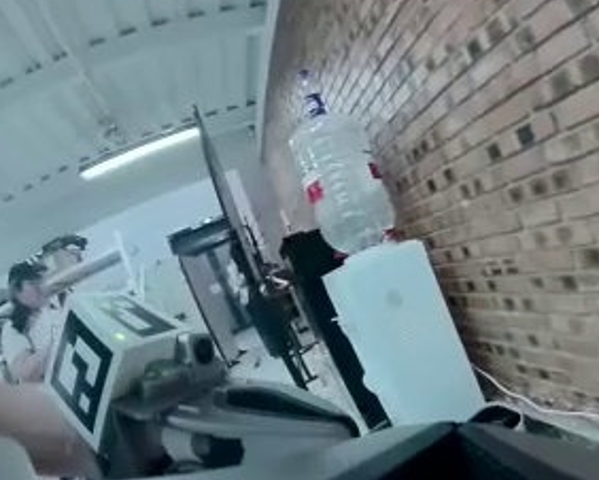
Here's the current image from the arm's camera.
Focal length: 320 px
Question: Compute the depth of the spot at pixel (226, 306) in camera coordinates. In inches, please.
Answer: 204.2 inches

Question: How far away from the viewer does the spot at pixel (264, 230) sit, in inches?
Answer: 173.3 inches

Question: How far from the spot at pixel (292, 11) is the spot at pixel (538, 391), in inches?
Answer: 84.2 inches

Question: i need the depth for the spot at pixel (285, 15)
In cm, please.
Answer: 181.9 centimetres

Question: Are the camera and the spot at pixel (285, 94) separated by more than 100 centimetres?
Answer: yes

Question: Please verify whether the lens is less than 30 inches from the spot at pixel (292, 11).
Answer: no

